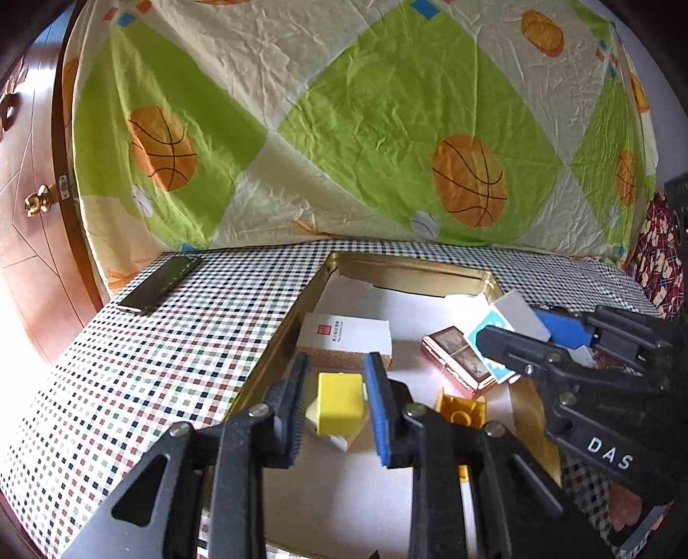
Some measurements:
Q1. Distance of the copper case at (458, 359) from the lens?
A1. 19.7 cm

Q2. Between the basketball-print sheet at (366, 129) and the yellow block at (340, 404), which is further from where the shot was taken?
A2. the basketball-print sheet

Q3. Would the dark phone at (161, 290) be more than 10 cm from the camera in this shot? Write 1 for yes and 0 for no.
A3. 1

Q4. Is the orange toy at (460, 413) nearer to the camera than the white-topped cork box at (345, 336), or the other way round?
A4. the orange toy

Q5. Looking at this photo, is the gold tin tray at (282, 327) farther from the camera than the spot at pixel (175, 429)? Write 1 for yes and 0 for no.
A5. 1

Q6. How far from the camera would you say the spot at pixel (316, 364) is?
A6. 21.2 cm

